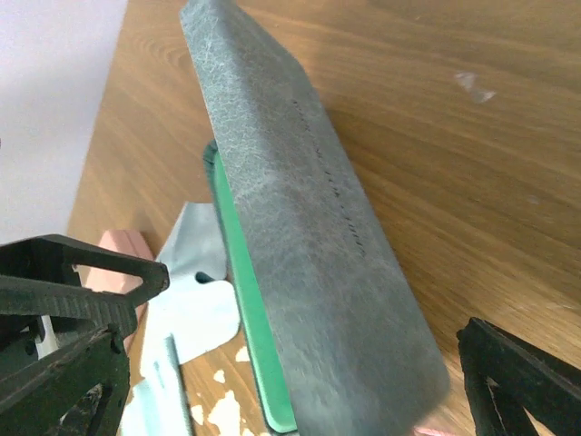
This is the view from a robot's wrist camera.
Who is nearer to the camera, the spot at pixel (525, 224) or the spot at pixel (184, 138)? -> The spot at pixel (525, 224), by the look of it.
which one is more distant the spot at pixel (225, 339) or the spot at pixel (554, 309) -> Probably the spot at pixel (225, 339).
Is the spot at pixel (479, 285) nearer than 200 mm to the camera or not? -> yes
